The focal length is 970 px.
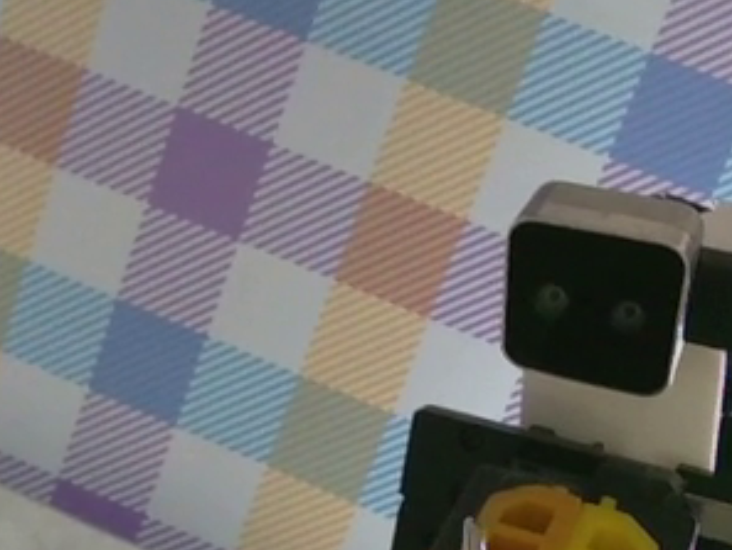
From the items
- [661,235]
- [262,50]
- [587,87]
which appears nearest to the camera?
[661,235]

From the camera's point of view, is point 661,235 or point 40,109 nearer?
point 661,235

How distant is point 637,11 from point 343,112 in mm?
248

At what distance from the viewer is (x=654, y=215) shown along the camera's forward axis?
21.6 centimetres

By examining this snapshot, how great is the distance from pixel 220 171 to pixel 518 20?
10.94 inches

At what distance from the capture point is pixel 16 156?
882mm

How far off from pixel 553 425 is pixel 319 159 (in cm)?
59.7

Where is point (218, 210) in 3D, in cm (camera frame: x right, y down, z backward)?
(-12.4, -5.4, -84.6)

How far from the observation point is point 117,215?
86.7 cm

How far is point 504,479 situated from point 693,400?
0.052 m

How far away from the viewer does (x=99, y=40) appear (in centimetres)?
85.4

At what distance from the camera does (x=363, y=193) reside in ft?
2.675

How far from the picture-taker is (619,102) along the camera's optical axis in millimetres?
761

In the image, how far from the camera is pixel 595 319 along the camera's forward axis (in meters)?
0.220

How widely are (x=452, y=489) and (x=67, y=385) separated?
27.94 inches

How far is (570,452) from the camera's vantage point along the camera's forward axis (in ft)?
0.760

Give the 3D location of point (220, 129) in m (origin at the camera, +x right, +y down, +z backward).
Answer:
(-0.120, -0.121, -0.838)

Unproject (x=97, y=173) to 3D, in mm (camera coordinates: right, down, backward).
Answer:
(-230, -86, -867)

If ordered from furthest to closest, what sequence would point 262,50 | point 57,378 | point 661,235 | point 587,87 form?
1. point 57,378
2. point 262,50
3. point 587,87
4. point 661,235

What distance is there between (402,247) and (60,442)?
0.363m

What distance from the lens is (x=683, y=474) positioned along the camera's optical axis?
0.234 metres

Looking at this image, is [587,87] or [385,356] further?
[385,356]

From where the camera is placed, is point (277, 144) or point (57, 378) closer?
point (277, 144)
